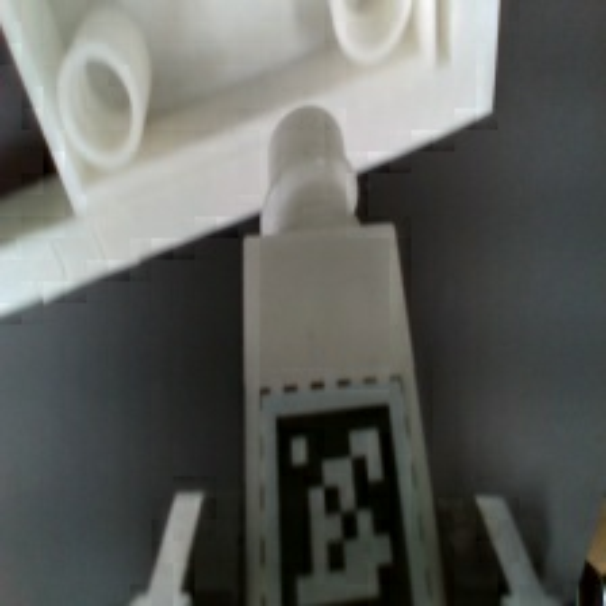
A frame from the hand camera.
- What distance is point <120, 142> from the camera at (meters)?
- 0.187m.
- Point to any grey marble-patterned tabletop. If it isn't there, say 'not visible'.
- not visible
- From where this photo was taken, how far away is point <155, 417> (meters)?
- 0.286m.
